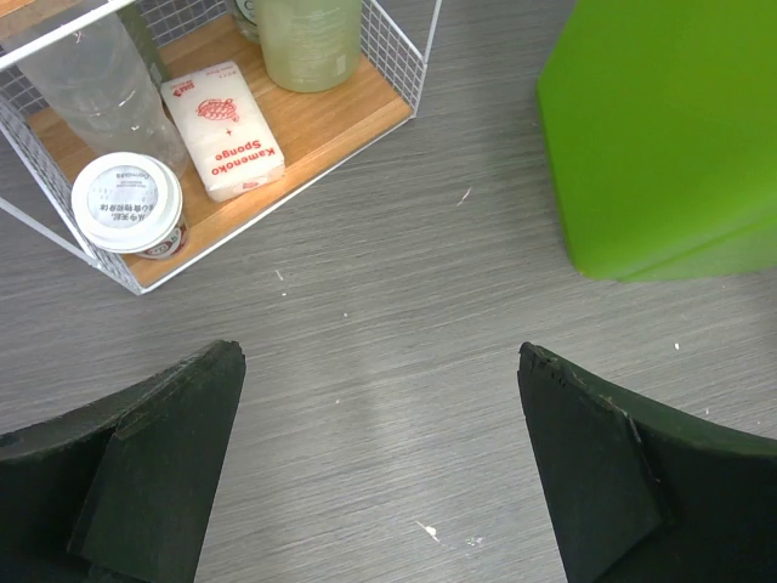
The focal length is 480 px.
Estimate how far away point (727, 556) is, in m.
0.063
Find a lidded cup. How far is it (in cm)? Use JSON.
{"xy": [128, 201], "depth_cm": 33.6}
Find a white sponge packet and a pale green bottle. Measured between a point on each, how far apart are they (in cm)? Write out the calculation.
White sponge packet: pixel (221, 128), depth: about 39.9 cm
Pale green bottle: pixel (306, 37), depth: about 37.9 cm
Gap in the image plane: about 10.0 cm
Depth gap = 39.9 - 37.9 = 2.0 cm
Total distance = sqrt(gap in the image plane^2 + depth gap^2) = sqrt(10.0^2 + 2.0^2) = 10.2 cm
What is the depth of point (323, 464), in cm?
38.2
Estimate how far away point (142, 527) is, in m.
0.088
